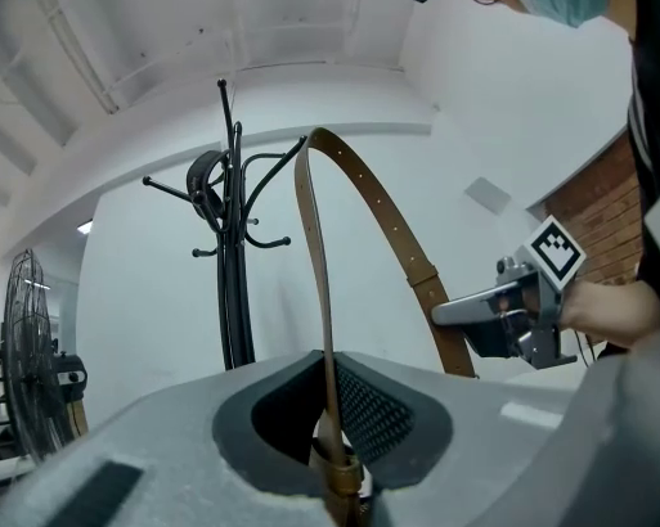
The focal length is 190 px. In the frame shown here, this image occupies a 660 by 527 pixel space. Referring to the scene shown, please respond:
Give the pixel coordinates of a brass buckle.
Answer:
(337, 468)

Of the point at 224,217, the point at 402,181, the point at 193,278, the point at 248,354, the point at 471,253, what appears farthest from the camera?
the point at 402,181

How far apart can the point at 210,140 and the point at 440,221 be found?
4.335 feet

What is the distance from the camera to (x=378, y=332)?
68.3 cm

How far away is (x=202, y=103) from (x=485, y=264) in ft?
6.994

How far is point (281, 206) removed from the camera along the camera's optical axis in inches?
32.74

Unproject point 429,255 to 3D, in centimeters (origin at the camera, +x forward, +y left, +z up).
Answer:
(79.3, -43.0, 3.5)

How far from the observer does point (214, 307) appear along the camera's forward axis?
26.64 inches

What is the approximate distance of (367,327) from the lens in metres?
0.689

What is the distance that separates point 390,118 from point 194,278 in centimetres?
139.4

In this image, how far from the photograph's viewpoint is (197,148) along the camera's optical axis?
88.5cm

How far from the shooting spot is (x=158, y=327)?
0.632 meters

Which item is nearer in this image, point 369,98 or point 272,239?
point 272,239

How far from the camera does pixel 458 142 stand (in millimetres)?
1010

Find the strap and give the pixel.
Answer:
[359, 181]

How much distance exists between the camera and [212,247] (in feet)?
2.474

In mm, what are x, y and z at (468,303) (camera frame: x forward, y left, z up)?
(186, -152, -45)

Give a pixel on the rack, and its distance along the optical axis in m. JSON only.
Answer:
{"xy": [229, 252], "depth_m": 0.341}

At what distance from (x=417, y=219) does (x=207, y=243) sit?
0.949 meters

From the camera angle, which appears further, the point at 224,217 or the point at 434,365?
the point at 434,365
